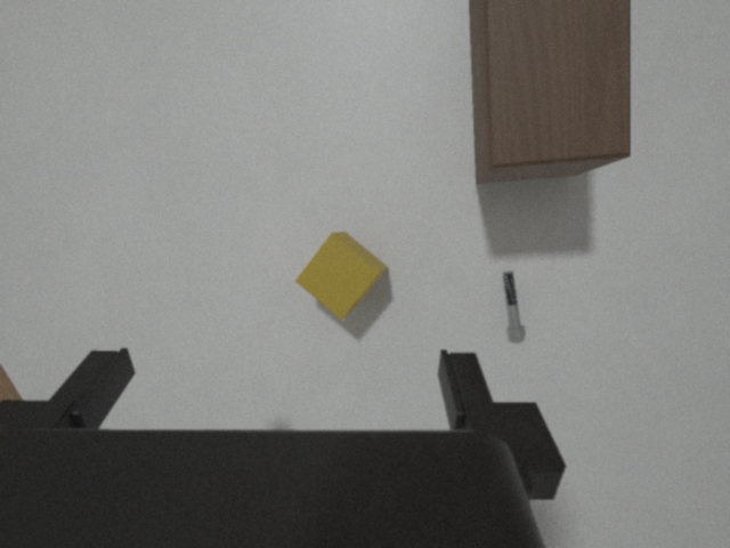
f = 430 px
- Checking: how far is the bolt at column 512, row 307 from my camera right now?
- 23.0 cm
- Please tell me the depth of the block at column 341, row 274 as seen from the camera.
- 21.8 cm
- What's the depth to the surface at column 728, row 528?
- 23.0 cm
